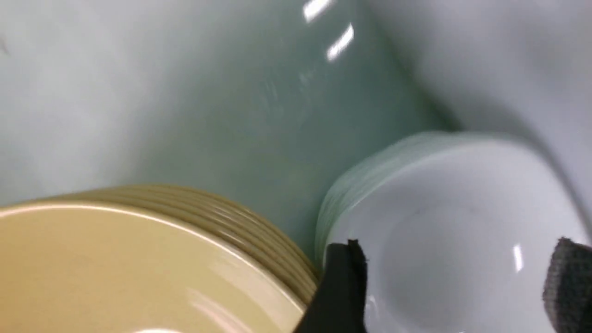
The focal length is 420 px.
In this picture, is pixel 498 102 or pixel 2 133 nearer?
pixel 498 102

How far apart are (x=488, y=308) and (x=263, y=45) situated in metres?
0.214

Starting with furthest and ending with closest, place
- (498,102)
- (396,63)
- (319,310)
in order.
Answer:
(396,63) → (498,102) → (319,310)

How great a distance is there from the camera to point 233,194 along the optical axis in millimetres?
298

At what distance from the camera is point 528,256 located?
219 millimetres

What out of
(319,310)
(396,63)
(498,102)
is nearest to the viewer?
(319,310)

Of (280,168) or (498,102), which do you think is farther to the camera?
(280,168)

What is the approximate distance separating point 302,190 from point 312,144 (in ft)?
0.110

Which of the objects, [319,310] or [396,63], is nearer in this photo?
[319,310]

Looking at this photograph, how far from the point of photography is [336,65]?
287 mm

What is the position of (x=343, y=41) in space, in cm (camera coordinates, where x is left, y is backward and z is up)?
(-3.1, -28.5, 8.9)

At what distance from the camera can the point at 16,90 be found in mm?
299

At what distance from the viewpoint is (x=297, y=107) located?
291 millimetres

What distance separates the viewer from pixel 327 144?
0.293 m

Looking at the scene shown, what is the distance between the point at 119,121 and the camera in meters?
0.297

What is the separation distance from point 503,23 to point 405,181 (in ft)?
0.270

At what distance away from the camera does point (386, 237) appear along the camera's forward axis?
225 mm

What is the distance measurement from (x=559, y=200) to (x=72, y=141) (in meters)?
0.304

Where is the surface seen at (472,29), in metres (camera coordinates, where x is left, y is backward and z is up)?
(-0.078, -0.188, 0.063)

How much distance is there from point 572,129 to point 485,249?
0.269ft

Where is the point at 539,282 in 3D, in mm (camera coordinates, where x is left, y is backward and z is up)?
(-126, -219, -58)

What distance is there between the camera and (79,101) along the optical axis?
0.975 ft

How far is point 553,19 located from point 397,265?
13.8 centimetres
